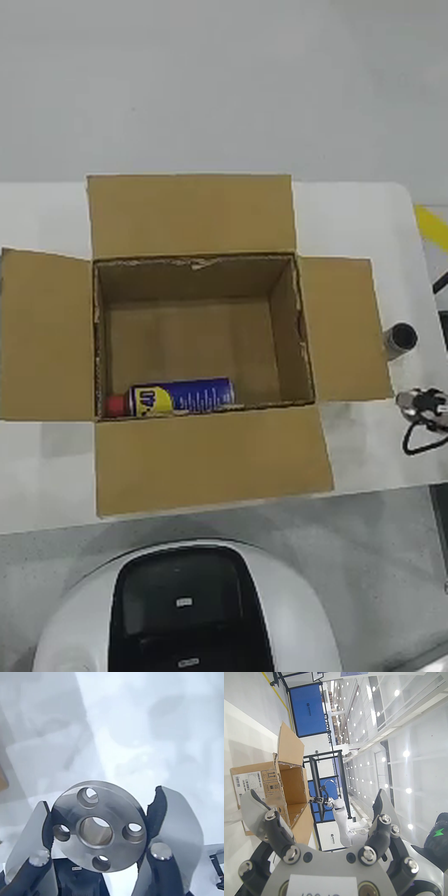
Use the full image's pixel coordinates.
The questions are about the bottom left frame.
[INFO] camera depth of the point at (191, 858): 83 millimeters
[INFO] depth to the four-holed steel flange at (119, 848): 117 millimeters
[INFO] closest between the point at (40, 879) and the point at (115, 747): the point at (40, 879)
